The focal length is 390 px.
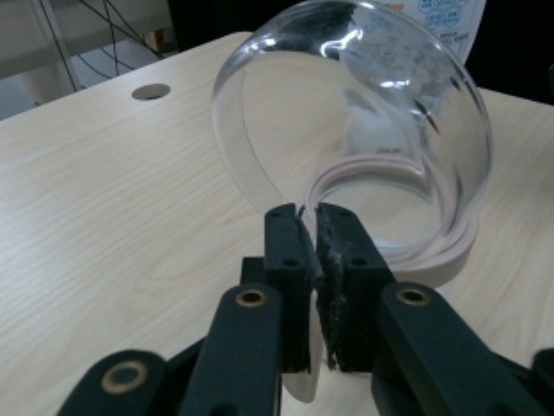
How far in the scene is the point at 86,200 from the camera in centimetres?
32.7

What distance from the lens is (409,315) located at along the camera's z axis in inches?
2.67

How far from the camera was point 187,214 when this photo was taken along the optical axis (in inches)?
12.14

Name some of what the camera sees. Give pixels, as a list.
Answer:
- upright dome (363,111)

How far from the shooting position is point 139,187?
0.337 metres

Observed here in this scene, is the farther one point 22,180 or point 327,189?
point 22,180

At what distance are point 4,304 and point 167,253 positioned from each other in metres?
0.107

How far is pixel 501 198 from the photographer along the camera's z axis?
311mm

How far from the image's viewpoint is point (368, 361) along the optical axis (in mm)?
83

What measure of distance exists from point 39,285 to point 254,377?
25.9 cm

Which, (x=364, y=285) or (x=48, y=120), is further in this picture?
(x=48, y=120)

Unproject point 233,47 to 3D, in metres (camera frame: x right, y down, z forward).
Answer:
(-0.068, -0.249, 0.597)

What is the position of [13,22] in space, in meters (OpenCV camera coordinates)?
(-0.874, -0.615, 1.267)

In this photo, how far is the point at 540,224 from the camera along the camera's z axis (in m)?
0.287

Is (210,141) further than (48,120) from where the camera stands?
No

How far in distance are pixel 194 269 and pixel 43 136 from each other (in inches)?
10.56

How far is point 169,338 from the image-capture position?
227 mm

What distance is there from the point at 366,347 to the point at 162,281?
0.201 m
